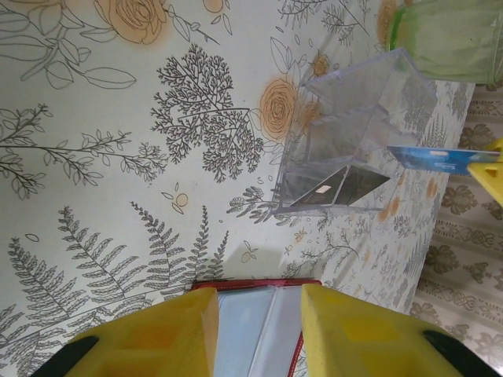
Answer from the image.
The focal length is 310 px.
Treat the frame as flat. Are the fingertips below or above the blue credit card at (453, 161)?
Below.
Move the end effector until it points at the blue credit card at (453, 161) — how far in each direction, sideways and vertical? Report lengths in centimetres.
12.4cm to the right, 0.4cm up.
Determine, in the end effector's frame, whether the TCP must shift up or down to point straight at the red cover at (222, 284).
Down.
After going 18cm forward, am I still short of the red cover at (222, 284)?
No.
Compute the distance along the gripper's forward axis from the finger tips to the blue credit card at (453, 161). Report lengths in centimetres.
11.1cm.
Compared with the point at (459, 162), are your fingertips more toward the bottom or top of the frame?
Bottom.
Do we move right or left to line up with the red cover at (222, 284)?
Left.
